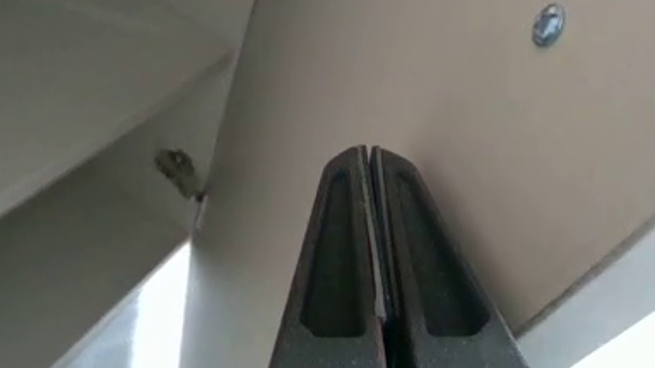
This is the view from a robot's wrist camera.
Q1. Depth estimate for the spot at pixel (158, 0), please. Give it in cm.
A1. 49.5 centimetres

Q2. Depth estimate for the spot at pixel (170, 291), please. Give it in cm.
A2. 74.0 centimetres

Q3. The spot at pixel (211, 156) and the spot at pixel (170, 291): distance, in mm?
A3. 246 millimetres

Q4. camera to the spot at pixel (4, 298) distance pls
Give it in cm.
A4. 53.8 centimetres

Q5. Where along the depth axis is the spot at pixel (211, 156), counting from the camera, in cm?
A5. 58.8 centimetres

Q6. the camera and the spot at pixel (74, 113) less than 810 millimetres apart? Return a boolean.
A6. true

